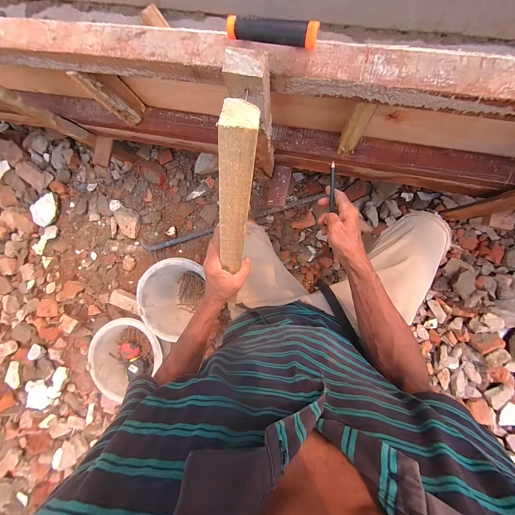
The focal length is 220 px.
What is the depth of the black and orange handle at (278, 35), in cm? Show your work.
Edge pixels: (225, 29), (317, 35)
Real size ~ 11.8 cm
Size in the image = sqrt((317 - 225)**2 + (35 - 29)**2) = 92 px
Depth = focal length * real size / size in the image = 220 * 11.8 / 92 = 28.2 cm
